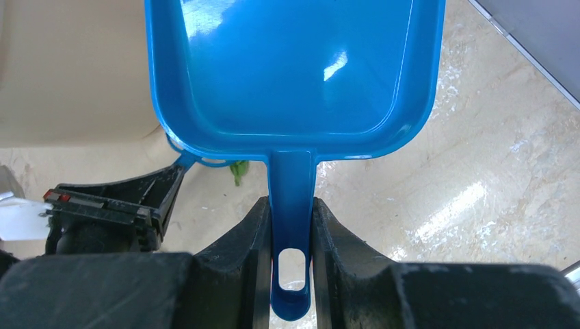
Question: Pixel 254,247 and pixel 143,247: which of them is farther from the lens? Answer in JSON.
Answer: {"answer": "pixel 143,247"}

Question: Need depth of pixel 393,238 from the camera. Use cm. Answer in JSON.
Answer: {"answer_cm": 36.7}

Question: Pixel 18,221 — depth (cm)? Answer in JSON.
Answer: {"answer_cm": 26.3}

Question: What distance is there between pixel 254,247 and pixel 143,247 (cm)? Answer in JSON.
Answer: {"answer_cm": 26.3}

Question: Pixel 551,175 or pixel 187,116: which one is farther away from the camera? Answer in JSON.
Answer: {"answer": "pixel 551,175"}

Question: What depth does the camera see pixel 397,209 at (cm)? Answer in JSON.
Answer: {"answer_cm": 36.4}

